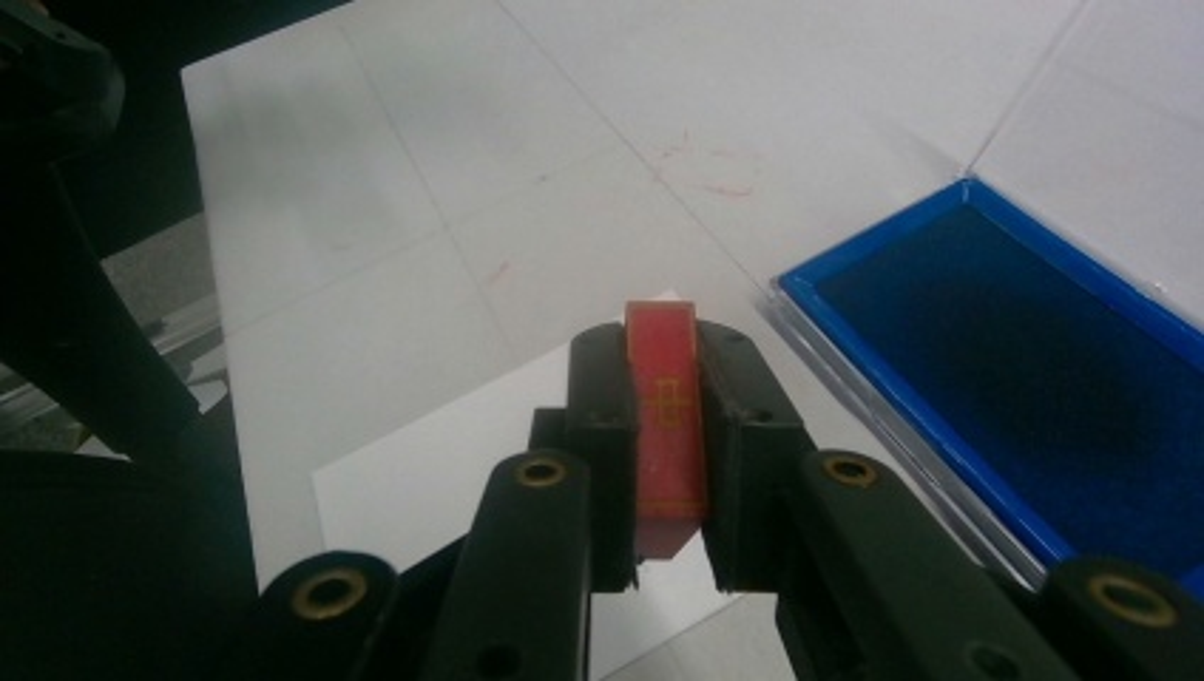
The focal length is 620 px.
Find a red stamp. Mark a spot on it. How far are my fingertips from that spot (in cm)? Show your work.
Where the fingertips would meet: pixel (649, 375), depth ≈ 11.2 cm
Red stamp: pixel (663, 427), depth ≈ 9.0 cm
Ahead = object depth − fingertip depth = 9.0 − 11.2 = -2.2 cm
Right of the fingertips ≈ 0.0 cm
Down from the fingertips ≈ 0.6 cm
Total distance = √(ahead² + right² + down²) = √((-2.2)² + 0.0² + 0.6²) = 2.3 cm
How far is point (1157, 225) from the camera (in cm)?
21.4
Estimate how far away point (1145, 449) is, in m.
0.16
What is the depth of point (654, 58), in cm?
32.0
